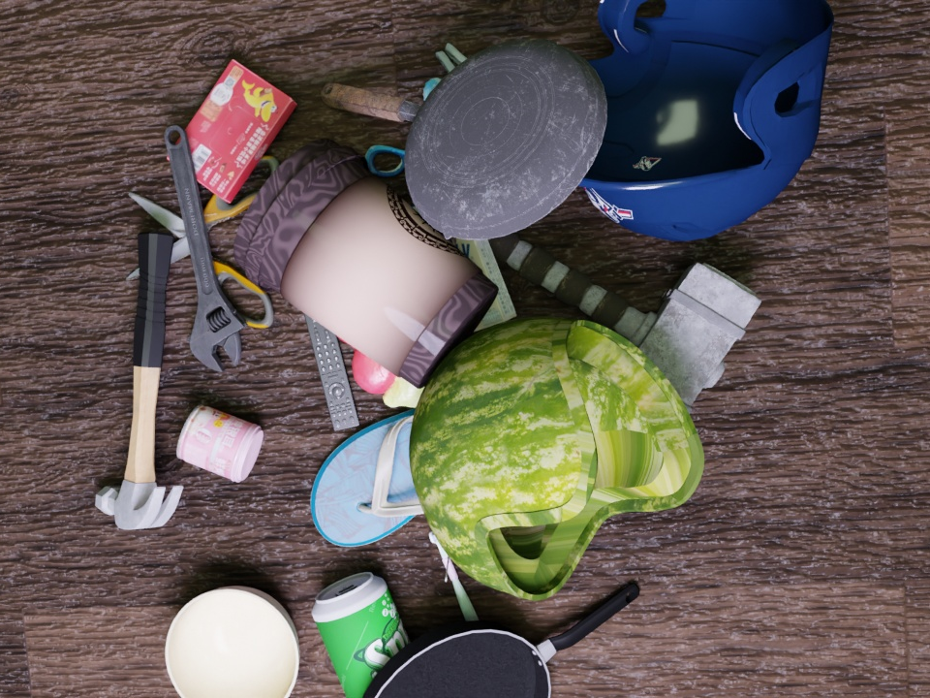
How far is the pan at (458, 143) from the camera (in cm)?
85.9
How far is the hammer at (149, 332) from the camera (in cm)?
98.5
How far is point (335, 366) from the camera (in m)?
1.00
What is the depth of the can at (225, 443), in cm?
99.2
